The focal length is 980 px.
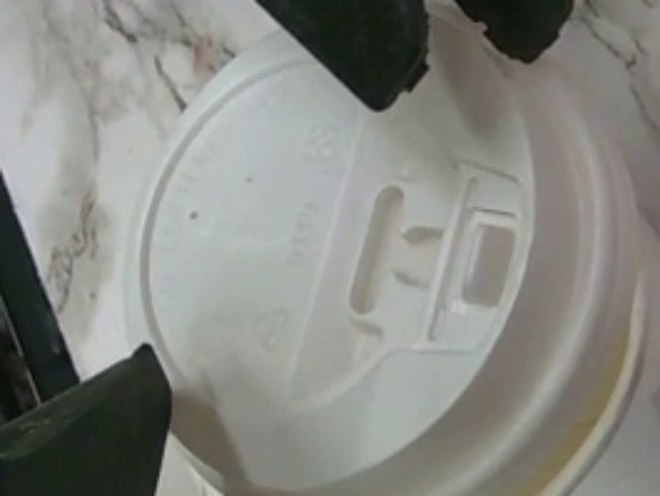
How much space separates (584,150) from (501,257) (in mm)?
22

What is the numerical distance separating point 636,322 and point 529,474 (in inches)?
1.21

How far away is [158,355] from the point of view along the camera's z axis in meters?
0.168

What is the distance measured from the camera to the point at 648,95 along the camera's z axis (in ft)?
0.815

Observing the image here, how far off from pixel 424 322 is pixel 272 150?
41mm

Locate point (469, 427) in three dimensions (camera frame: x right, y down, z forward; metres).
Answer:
(0.020, 0.026, 0.140)

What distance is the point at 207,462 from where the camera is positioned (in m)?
0.157

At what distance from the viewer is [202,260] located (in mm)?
167

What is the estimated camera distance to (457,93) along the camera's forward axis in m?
0.148

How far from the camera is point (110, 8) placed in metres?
0.346

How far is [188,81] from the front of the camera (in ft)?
1.073

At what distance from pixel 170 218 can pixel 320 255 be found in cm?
3.3

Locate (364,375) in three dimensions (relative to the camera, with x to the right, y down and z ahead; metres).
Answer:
(0.005, 0.019, 0.145)

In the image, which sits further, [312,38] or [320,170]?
[320,170]

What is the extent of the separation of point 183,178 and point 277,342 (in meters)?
0.037

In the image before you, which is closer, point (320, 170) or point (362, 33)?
point (362, 33)

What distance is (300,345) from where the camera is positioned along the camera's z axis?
0.500 ft

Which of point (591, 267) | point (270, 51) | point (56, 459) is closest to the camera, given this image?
point (56, 459)

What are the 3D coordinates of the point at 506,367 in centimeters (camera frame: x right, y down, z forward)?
(2.5, 1.7, 13.8)

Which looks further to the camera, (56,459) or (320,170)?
(320,170)

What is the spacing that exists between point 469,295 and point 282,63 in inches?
2.15

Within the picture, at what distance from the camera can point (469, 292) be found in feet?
0.459

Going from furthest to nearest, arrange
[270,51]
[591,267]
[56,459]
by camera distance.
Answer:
[270,51], [591,267], [56,459]
